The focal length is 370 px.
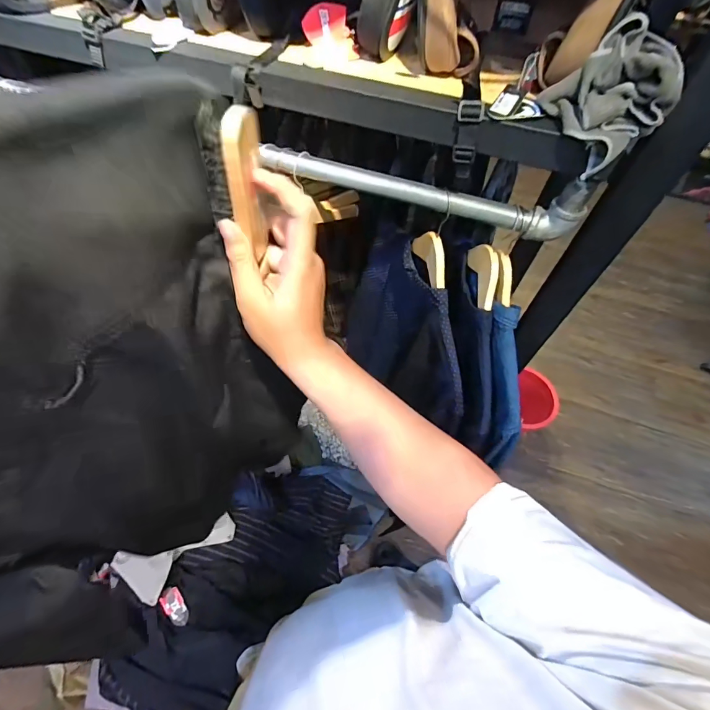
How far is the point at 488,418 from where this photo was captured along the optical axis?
57.8 cm

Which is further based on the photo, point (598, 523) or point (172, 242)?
point (598, 523)

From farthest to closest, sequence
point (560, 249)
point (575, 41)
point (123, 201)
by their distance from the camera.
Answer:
point (560, 249) > point (575, 41) > point (123, 201)

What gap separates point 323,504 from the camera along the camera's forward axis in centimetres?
148.3

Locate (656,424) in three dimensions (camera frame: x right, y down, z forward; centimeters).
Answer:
(154.5, 35.9, 191.8)

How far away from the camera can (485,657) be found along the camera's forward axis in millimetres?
262

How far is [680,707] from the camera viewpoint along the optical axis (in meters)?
0.179

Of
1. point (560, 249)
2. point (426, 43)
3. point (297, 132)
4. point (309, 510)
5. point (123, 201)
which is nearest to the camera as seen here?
point (123, 201)

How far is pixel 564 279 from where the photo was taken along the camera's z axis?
66.5 cm

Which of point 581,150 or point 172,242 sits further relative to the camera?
point 581,150

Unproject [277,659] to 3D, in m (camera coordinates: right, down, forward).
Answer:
(-0.077, 0.303, 0.364)

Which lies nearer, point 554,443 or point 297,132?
point 297,132

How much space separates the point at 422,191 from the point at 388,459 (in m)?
0.368

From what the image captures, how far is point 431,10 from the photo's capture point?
41.8cm

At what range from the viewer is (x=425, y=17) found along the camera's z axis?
42.6 centimetres

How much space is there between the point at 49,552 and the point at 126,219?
1.170 feet

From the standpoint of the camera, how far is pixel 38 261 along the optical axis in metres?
0.206

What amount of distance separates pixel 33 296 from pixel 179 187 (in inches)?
4.61

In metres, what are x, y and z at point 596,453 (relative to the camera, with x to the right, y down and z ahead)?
(1.123, 0.461, 1.736)

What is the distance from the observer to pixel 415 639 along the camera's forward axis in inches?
12.28

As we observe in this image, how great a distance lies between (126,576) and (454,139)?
132.0 centimetres

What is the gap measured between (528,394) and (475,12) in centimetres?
147.8

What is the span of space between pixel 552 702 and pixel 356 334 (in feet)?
2.812
